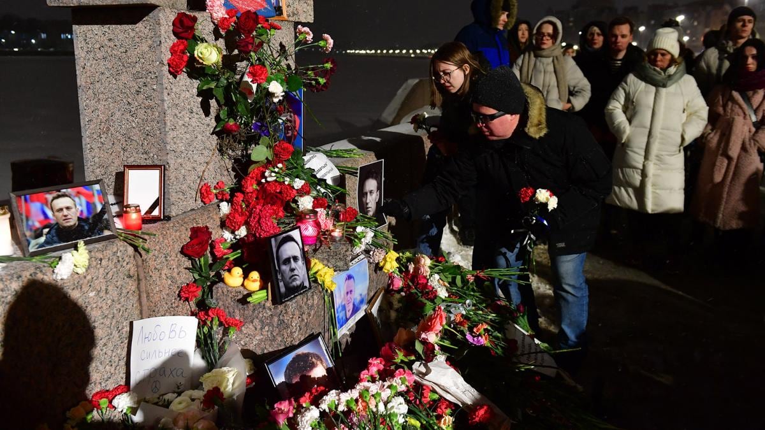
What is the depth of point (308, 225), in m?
2.824
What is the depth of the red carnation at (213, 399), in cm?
220.3
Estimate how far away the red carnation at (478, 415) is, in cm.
215.8
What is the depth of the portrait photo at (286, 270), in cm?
252.1
